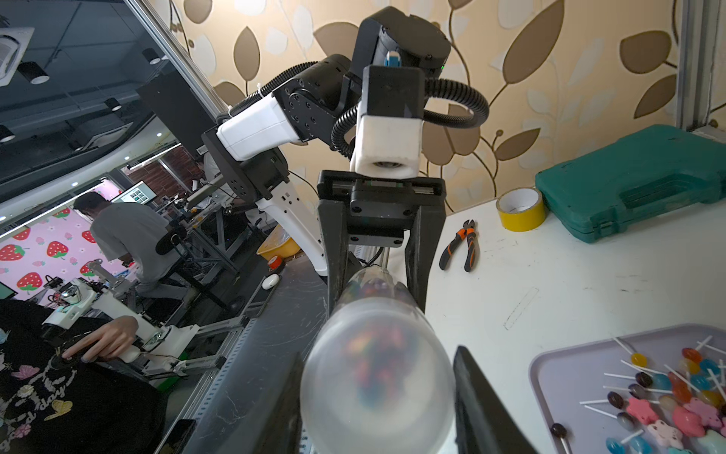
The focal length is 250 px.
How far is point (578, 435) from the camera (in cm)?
28.7
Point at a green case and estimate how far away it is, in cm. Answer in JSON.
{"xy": [661, 171], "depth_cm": 41.4}
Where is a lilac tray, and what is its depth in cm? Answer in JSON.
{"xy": [568, 379], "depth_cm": 32.6}
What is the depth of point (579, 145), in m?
0.614
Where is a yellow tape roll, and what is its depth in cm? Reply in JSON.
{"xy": [518, 199], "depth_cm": 56.9}
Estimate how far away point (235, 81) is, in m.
0.709
